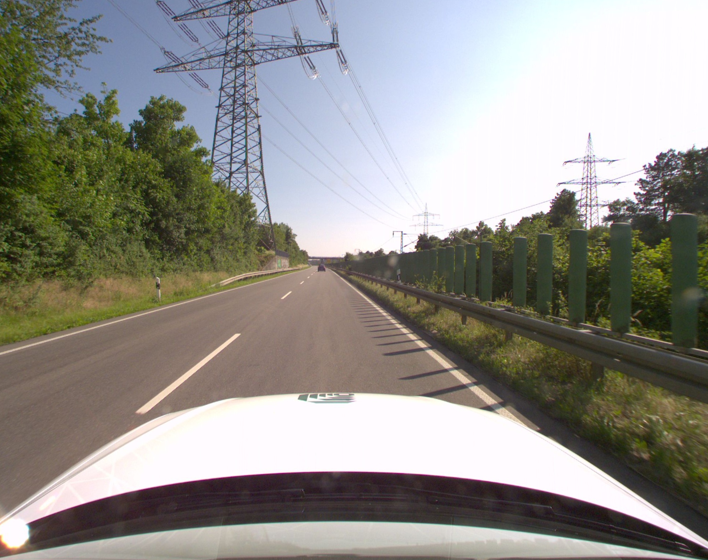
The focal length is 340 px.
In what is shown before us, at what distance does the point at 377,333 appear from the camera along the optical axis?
7.86 meters

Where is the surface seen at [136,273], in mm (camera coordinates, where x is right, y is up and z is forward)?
(-11813, 336, 17580)

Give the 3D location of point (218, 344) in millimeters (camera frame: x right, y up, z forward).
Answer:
(-2660, -1235, 6522)

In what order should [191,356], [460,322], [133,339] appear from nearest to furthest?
[191,356] < [133,339] < [460,322]

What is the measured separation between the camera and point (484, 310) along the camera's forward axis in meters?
6.53

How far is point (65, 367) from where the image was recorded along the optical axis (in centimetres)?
496

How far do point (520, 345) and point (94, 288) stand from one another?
15178 mm

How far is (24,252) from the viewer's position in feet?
34.0

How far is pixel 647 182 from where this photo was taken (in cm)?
4934

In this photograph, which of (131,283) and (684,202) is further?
(684,202)

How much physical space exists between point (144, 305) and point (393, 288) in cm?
972

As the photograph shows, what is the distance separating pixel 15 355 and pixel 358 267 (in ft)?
96.6

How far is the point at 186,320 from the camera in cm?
928

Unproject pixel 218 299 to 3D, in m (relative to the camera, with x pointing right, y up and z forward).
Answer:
(-6.17, -0.85, 15.09)

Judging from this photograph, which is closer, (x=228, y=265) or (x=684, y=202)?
(x=228, y=265)

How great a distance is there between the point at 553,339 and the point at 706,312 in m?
2.68

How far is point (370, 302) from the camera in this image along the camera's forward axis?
45.9ft

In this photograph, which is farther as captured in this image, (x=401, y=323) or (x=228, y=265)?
(x=228, y=265)

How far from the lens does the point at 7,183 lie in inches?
393

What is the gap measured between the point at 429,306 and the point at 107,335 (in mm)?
8757

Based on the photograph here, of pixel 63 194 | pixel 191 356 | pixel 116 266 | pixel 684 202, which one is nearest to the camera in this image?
pixel 191 356

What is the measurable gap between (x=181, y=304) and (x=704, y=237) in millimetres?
42041

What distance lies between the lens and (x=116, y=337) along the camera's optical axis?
6974 millimetres
